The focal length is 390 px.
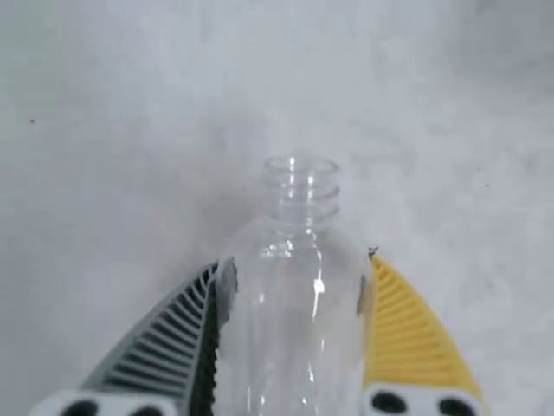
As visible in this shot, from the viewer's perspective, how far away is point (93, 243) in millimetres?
153

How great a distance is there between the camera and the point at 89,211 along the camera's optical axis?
0.496 ft

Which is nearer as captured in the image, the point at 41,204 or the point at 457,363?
the point at 457,363

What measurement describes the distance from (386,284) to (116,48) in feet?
0.423

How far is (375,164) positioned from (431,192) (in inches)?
0.89

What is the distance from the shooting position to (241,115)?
142 mm

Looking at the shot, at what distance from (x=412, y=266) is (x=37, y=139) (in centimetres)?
14.9

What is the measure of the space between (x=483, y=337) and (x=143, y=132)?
0.487ft

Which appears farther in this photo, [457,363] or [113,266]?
[113,266]

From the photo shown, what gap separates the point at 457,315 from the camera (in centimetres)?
14.7

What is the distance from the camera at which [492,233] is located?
0.460 feet

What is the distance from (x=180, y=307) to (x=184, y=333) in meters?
0.011

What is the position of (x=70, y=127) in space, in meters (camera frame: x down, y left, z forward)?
(-0.030, 0.078, 0.147)

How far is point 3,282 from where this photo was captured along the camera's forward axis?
0.511 ft

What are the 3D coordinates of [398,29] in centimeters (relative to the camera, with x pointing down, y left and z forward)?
(-6.2, -4.2, 13.6)

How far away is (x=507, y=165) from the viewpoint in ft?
0.453

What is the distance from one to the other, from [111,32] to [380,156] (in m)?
0.107

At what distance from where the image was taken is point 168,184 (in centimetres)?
14.8

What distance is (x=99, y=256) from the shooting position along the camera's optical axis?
153 mm

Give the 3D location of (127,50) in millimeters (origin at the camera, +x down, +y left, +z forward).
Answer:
(-57, 55, 142)
